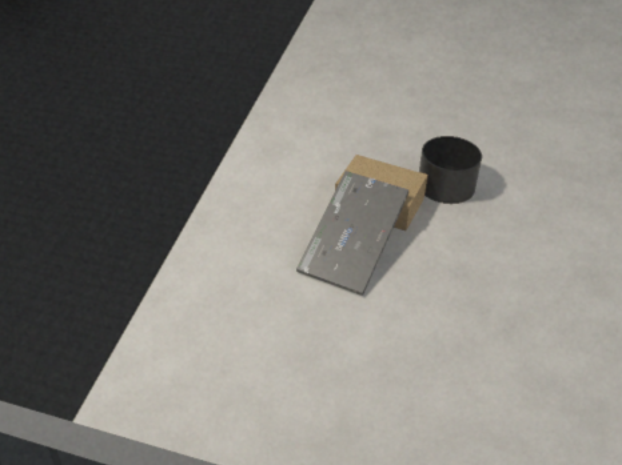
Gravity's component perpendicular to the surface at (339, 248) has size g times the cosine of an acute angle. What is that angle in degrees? 18
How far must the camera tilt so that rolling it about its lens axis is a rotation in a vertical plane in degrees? 43
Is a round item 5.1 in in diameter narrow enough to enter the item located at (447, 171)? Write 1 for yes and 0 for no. 0
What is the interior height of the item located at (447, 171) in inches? 2.0
